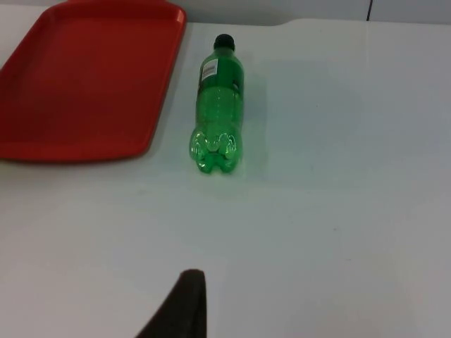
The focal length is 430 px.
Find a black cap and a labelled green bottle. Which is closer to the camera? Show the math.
Black cap: pixel (224, 40), depth ≈ 61.4 cm
Labelled green bottle: pixel (215, 144), depth ≈ 47.9 cm
Depths: 47.9 < 61.4
Closer to the camera: labelled green bottle
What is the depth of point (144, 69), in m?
0.65
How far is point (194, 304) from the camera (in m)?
0.09
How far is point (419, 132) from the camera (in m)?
0.54
